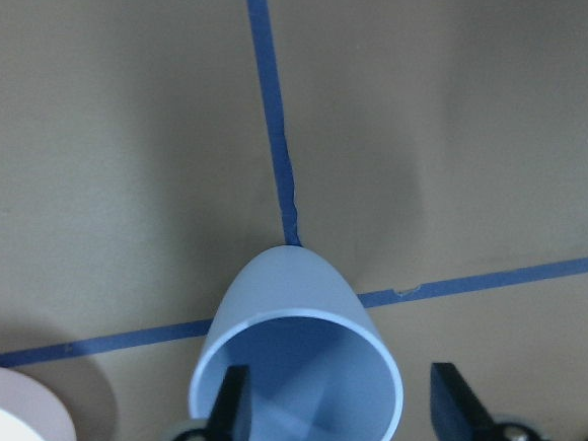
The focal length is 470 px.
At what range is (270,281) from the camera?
186mm

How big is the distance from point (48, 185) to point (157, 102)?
0.212 ft

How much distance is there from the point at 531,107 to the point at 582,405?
0.598 feet

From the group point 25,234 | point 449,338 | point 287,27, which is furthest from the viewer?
point 449,338

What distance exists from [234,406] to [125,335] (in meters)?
0.140

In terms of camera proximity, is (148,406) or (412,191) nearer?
(412,191)

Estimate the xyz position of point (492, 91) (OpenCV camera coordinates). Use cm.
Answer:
(9.2, -6.0, 21.6)

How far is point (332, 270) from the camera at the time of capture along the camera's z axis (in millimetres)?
218

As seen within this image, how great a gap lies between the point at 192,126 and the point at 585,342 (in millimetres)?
243

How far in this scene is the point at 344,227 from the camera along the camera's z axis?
0.234 metres

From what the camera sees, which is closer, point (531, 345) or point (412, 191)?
point (412, 191)

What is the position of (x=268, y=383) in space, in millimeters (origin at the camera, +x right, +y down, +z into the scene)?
(-12, 75, 220)

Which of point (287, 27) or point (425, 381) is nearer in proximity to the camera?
point (287, 27)

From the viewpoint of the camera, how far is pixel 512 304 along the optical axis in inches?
9.94

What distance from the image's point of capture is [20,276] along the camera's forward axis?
0.771ft

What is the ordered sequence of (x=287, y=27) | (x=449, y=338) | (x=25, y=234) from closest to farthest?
(x=287, y=27), (x=25, y=234), (x=449, y=338)

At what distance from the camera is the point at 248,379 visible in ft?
0.479

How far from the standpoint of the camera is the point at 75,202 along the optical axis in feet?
0.736

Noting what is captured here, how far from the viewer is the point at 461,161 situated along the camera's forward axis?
226 mm

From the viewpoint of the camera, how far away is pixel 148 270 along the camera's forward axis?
0.775 ft

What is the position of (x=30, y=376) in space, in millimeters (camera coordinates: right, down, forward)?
(-137, 81, 252)

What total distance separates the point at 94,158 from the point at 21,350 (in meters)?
0.110

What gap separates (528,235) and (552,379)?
93 millimetres
